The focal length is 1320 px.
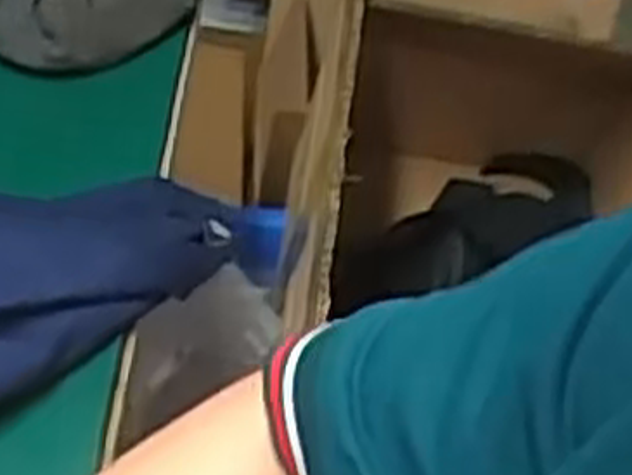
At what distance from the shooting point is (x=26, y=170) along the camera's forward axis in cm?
63.4

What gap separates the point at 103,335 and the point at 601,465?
0.852 ft

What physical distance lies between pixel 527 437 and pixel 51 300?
0.241m

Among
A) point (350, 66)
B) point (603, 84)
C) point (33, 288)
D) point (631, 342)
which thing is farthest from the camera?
point (603, 84)

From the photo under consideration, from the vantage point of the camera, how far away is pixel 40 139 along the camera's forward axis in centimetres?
62.6

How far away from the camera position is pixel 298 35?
44.16 inches

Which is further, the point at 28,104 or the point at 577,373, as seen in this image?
the point at 28,104

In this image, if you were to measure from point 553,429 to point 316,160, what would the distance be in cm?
52.3

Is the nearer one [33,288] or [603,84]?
[33,288]

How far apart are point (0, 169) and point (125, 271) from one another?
152 mm

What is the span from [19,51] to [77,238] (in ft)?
0.481

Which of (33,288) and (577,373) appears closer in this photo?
(577,373)

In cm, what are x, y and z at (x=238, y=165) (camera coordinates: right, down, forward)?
(-7.6, -7.0, 129.7)

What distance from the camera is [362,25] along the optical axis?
29.16 inches

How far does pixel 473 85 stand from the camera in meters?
0.846

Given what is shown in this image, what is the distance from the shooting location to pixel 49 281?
1.625 ft

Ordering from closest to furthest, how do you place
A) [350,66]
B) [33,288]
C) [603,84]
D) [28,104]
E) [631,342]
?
[631,342] < [33,288] < [28,104] < [350,66] < [603,84]

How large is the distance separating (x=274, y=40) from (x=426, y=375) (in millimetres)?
782

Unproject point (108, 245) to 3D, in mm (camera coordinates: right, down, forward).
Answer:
(-82, 3, 521)

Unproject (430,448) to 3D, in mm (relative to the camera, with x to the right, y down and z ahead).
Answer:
(26, 50, 323)

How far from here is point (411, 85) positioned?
83.5cm

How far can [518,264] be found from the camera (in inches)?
13.13

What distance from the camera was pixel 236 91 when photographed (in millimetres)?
1221
